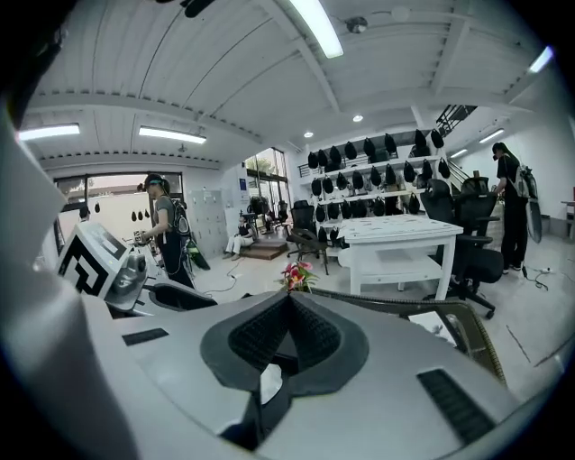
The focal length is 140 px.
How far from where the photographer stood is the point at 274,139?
2888 millimetres

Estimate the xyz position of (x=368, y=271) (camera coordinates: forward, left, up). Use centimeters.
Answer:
(67.1, -44.0, -23.2)

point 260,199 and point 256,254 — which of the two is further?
point 260,199

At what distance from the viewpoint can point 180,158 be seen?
302.1 cm

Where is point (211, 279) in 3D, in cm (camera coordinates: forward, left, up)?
(224.8, 139.0, -90.6)

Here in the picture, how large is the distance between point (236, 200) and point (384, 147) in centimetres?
464.9

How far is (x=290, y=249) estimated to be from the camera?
3194mm

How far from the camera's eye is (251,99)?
5.548 feet

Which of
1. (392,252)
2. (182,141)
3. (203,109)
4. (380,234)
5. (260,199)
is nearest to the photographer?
(380,234)

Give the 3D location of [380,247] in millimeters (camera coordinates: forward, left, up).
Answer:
(569, -438, -85)

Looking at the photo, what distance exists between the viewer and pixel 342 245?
2.189 metres

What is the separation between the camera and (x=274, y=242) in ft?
11.487

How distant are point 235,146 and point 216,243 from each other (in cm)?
283.5

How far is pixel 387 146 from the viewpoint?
1367mm

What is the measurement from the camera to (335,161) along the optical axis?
1.795 metres

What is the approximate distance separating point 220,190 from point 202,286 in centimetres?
289.2

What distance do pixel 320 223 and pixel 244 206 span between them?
379.1 cm

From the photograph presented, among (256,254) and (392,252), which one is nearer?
(392,252)

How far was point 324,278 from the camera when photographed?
1.796 metres

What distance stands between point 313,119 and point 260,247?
3120mm

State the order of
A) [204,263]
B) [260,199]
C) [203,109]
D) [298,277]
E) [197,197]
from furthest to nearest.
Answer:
[260,199] > [197,197] > [203,109] > [204,263] > [298,277]

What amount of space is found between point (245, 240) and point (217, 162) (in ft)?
9.412
